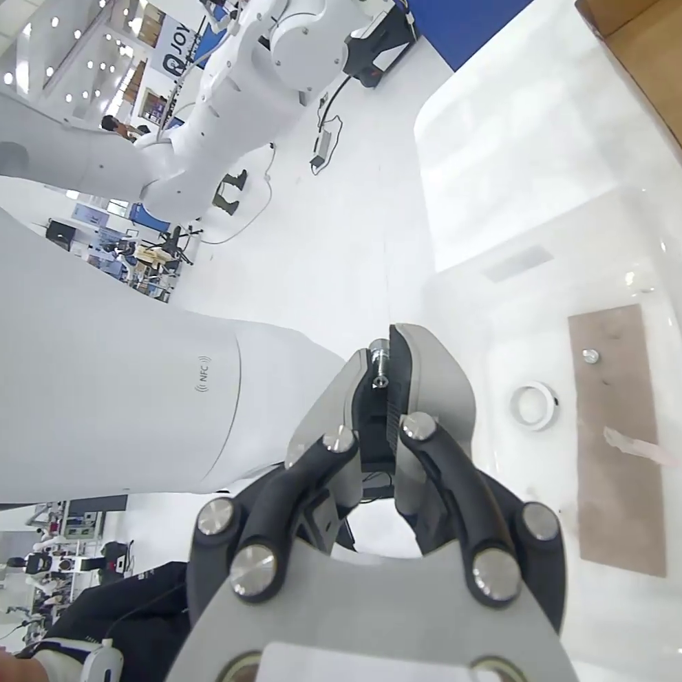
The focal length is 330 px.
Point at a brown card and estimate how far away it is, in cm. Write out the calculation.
Pixel: (619, 482)
Edge pixels: (612, 308), (624, 569)
Span in the image = √((624 − 612)² + (569 − 308)²) = 261 px
Real span ≈ 21.6 cm
Depth = focal length × real span ÷ span in the image = 330 × 21.6 ÷ 261 = 27.3 cm
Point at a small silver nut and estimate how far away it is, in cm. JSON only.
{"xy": [590, 356], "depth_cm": 30.0}
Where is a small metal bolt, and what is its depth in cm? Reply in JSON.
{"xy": [378, 356], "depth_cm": 12.6}
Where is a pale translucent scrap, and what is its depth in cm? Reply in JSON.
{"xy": [636, 449], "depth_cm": 26.1}
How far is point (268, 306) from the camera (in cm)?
248.8
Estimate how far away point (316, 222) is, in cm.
225.7
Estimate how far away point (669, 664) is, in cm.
21.2
